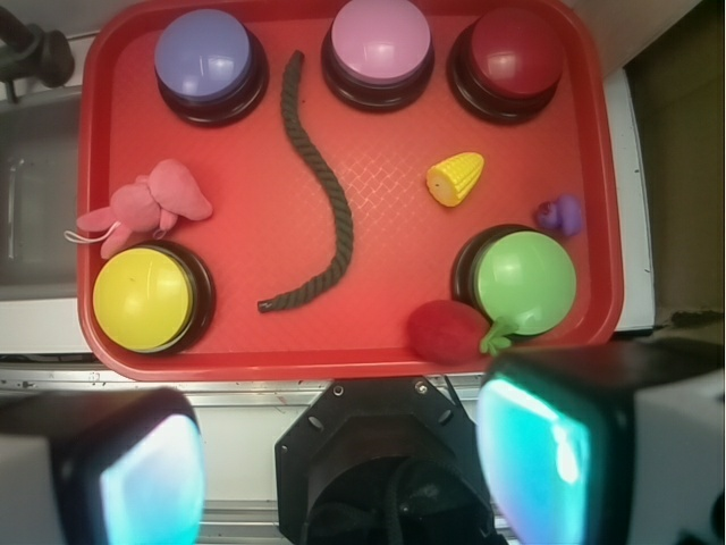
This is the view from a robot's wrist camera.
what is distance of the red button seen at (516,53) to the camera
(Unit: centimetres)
25.3 cm
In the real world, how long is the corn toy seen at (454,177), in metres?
0.044 m
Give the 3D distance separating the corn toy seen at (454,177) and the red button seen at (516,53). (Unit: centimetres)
10.2 cm
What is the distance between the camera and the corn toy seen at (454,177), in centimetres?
25.4 cm
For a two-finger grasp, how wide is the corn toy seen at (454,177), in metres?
0.028 m
